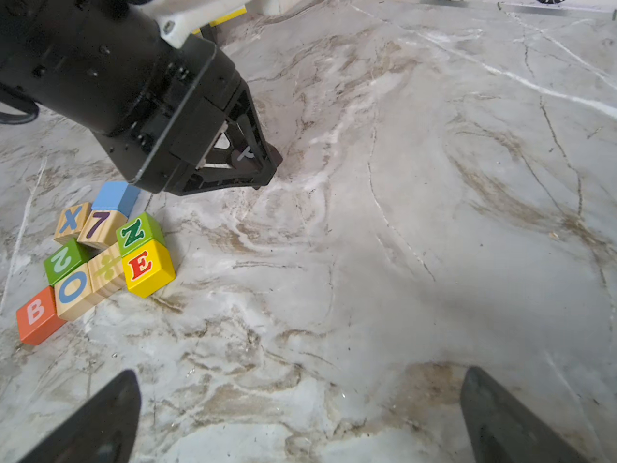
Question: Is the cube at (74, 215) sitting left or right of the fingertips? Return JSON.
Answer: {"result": "left"}

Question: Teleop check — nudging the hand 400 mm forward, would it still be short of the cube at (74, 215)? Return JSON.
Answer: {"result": false}

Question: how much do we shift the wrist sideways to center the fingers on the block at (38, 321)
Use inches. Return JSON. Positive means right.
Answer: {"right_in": -7.8}

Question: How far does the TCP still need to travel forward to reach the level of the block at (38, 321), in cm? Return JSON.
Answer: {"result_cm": 11.6}

